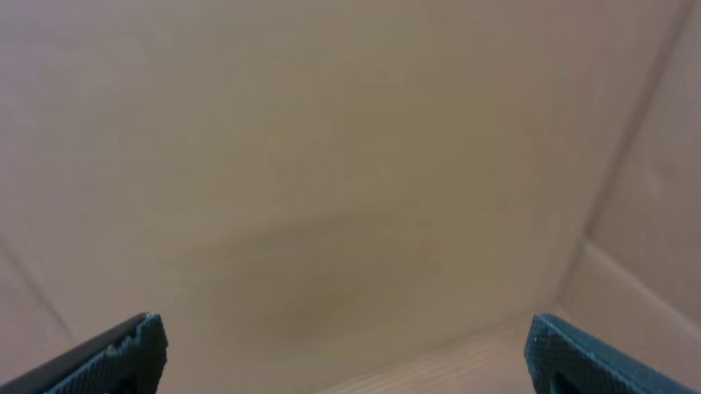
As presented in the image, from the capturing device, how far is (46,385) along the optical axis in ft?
0.19

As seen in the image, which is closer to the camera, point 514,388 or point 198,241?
point 198,241

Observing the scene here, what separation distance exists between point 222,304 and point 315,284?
100 mm

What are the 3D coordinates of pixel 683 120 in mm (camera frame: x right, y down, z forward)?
(352, -81, 409)

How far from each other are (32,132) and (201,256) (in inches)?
6.29

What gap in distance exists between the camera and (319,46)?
0.28 m

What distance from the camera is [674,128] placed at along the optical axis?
0.42m

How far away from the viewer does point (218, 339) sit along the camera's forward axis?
41.4 cm

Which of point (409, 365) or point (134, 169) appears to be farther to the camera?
point (409, 365)

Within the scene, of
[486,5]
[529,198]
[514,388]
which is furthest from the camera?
[514,388]

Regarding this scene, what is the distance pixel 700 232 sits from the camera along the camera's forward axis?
428mm

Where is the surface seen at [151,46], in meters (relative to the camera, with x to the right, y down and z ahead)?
(-0.128, -0.097, 0.240)

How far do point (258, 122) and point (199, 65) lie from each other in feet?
0.20

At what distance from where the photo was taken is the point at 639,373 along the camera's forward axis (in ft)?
0.21

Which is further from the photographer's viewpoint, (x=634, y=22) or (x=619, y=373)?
(x=634, y=22)

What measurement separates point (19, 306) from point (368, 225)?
314 mm

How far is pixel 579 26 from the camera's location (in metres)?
0.35

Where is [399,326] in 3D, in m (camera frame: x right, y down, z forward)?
(0.067, 0.179, 0.529)

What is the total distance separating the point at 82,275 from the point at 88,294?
23mm

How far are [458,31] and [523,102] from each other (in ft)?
0.39

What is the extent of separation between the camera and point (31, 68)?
22.3 cm

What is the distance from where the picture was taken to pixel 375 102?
0.32m

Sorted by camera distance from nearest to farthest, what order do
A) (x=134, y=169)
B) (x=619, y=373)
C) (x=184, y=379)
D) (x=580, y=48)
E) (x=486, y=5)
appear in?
(x=619, y=373), (x=134, y=169), (x=486, y=5), (x=580, y=48), (x=184, y=379)
